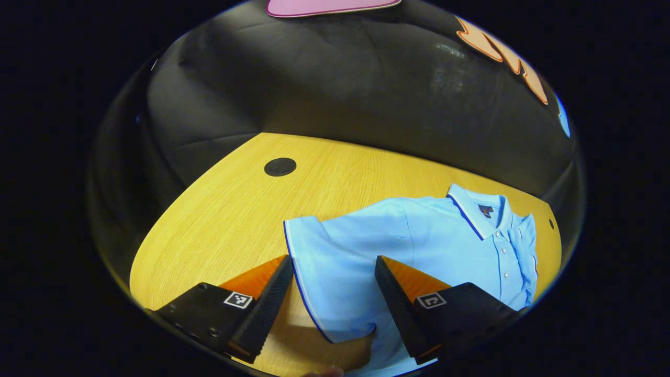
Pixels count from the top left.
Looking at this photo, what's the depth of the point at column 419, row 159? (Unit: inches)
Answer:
Around 12.0 in
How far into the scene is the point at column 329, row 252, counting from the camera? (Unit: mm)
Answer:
Around 147 mm
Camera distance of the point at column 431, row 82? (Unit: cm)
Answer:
Around 17.8 cm
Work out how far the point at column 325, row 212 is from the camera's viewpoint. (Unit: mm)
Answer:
Around 188 mm
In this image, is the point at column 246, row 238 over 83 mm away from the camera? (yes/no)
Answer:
Yes
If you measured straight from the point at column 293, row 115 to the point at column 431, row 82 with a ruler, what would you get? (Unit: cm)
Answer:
Around 26.1 cm
